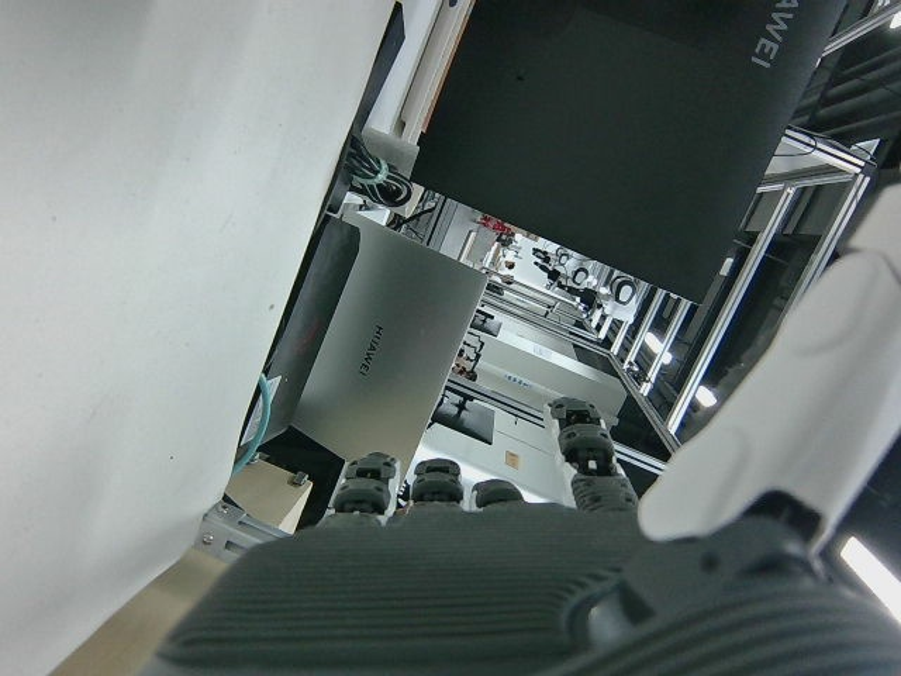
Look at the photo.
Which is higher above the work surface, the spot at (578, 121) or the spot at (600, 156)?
the spot at (600, 156)
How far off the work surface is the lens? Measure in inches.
5.9 inches
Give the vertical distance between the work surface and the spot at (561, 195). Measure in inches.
6.6 inches
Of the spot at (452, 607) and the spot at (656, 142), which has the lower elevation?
the spot at (452, 607)
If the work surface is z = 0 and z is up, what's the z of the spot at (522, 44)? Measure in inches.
3.0 inches
